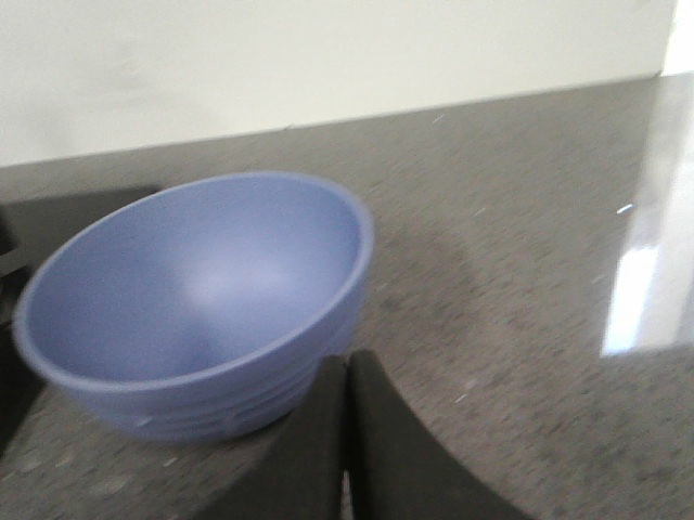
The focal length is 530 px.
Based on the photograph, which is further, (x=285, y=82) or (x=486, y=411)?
(x=285, y=82)

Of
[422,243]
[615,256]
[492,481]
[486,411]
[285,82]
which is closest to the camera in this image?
[492,481]

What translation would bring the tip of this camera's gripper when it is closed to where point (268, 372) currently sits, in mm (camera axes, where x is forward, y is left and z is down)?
(65, 29, 11)

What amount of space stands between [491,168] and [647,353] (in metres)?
0.205

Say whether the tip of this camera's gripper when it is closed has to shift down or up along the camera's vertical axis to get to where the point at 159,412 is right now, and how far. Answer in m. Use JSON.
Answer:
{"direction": "down", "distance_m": 0.023}

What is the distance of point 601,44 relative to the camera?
1.771 ft

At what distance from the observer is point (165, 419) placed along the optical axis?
0.183 m

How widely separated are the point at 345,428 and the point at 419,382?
0.170m

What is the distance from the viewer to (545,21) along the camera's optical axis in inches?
20.60

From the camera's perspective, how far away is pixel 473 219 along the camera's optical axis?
1.189 feet

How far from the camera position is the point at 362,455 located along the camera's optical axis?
8.0 cm

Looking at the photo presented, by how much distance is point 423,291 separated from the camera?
306 millimetres

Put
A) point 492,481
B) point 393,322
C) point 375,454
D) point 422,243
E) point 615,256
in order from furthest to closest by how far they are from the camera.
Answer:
point 422,243 → point 615,256 → point 393,322 → point 492,481 → point 375,454

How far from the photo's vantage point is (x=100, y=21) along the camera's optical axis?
490mm

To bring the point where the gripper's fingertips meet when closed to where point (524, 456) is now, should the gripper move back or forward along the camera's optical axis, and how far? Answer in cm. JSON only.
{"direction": "forward", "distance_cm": 9.8}

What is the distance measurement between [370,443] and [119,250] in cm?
22.9

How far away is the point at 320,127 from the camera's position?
0.525 m

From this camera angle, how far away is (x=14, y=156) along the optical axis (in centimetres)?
55.3

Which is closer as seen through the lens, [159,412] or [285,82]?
[159,412]

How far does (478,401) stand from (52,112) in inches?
19.75

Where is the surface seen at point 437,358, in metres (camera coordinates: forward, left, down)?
(0.263, -0.043, 0.054)

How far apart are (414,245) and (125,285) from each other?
0.571ft

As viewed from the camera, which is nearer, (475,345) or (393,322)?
(475,345)

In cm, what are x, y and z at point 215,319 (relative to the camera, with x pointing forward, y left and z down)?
(29.4, 7.5, 3.9)

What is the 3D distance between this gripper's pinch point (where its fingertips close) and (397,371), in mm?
146

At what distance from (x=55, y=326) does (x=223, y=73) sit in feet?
1.181

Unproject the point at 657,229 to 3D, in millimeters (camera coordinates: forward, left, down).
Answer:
(329, -188, -12)
